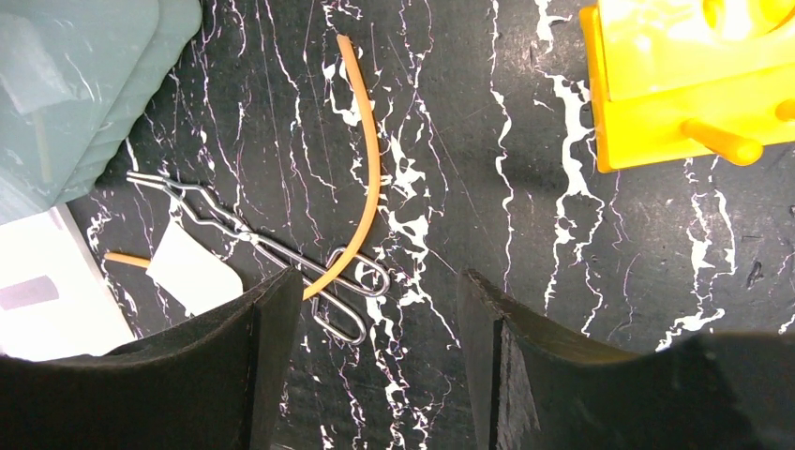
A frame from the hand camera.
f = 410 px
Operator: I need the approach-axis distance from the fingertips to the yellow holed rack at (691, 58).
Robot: 8 cm
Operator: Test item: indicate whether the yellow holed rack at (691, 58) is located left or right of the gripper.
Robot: Right
